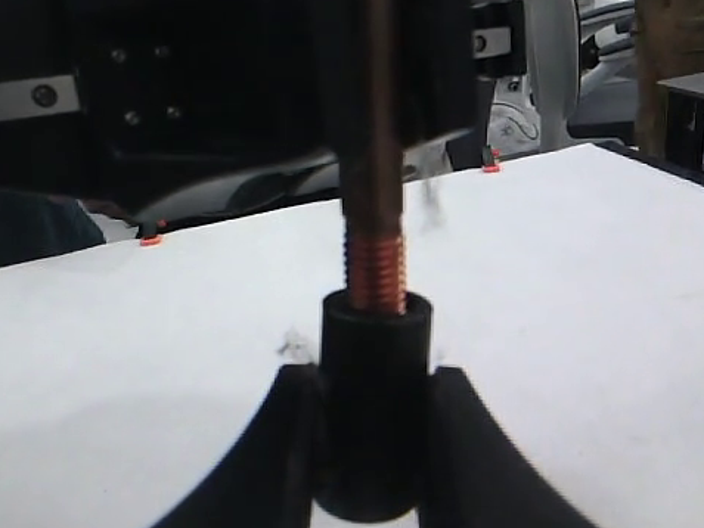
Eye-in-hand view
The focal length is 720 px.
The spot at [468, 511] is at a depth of 79 mm.
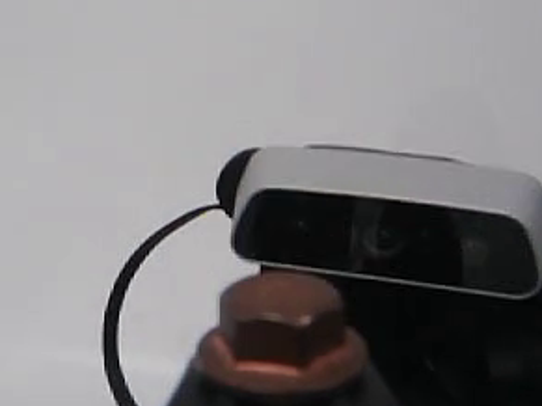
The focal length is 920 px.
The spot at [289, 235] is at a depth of 201 mm.
